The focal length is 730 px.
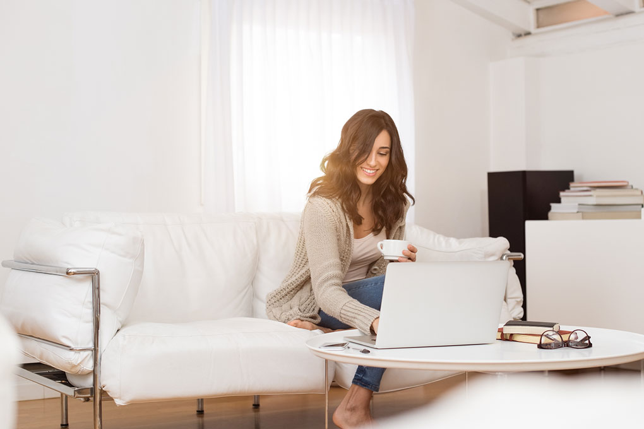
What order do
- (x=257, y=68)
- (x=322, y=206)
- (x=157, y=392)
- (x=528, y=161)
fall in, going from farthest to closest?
(x=528, y=161) → (x=257, y=68) → (x=322, y=206) → (x=157, y=392)

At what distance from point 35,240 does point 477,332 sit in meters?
1.49

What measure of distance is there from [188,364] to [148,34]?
81.6 inches

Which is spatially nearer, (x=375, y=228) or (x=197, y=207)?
(x=375, y=228)

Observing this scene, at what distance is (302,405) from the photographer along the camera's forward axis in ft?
11.0

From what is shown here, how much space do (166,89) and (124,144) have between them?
371 mm

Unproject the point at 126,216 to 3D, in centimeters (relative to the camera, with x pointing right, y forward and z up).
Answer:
(-79, 292, -1)

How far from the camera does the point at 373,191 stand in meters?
2.85

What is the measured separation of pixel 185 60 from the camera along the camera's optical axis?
3814mm

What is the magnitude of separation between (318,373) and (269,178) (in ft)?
5.38

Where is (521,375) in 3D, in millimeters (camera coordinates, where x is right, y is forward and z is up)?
(844, 3066, -679)

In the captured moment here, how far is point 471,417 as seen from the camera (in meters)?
0.62

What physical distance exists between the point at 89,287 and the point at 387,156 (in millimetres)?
1209

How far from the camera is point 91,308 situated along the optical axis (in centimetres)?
223

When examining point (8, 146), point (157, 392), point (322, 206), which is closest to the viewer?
point (157, 392)

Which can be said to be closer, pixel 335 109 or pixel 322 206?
pixel 322 206

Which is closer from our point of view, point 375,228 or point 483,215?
point 375,228

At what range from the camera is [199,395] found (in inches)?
89.4

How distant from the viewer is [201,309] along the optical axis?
113 inches

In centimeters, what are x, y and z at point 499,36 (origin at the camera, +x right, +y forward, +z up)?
(123, 503, 123)

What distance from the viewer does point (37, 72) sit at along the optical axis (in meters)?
3.40

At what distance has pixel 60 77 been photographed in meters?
3.46

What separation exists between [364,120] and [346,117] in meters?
1.46
